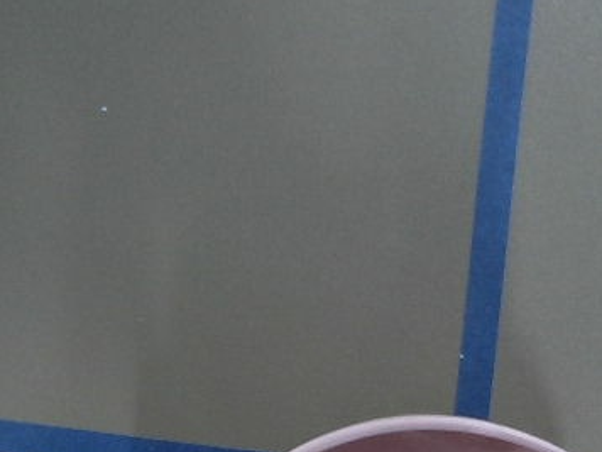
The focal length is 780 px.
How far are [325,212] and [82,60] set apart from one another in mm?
89

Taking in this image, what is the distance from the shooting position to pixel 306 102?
0.25 metres

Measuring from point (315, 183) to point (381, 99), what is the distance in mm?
33

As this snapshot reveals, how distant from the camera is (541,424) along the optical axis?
23.4 cm

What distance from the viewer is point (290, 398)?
9.52 inches

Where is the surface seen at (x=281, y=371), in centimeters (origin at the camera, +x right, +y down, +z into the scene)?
(-0.6, 4.5, 24.3)

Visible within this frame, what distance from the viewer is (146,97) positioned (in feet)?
0.83

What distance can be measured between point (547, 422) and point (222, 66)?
0.15 meters

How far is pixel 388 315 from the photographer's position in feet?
0.79

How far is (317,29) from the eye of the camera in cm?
24.8

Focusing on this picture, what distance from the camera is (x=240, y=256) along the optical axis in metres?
0.25

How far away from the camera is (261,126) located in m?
0.25

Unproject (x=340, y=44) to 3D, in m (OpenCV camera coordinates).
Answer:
(0.013, -0.056, 0.247)

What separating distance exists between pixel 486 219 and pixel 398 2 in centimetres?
7.2

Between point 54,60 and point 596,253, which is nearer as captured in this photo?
point 596,253

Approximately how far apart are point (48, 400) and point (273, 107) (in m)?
0.11

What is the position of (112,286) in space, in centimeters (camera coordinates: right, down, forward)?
(-5.8, 1.9, 24.8)

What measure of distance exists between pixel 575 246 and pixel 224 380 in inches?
4.59

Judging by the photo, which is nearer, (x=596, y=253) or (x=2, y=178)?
(x=596, y=253)

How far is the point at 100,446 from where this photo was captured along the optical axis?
9.62 inches
